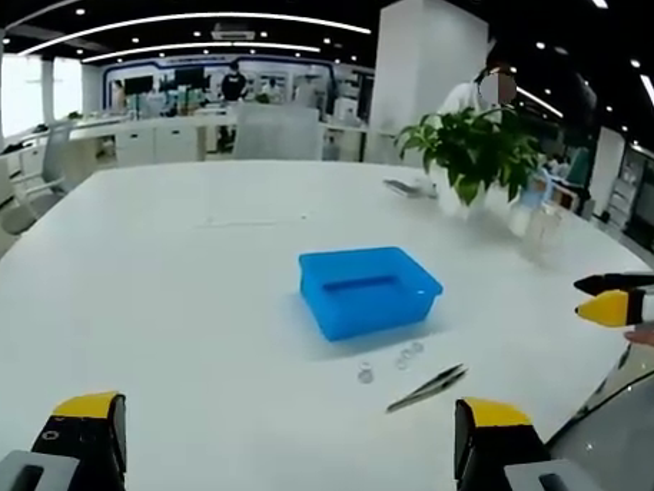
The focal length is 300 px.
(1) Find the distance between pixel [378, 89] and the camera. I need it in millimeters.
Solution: Approx. 3331 mm.
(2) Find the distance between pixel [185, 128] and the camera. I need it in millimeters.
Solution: Approx. 2280 mm.
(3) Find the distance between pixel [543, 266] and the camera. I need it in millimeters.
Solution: Approx. 620 mm.
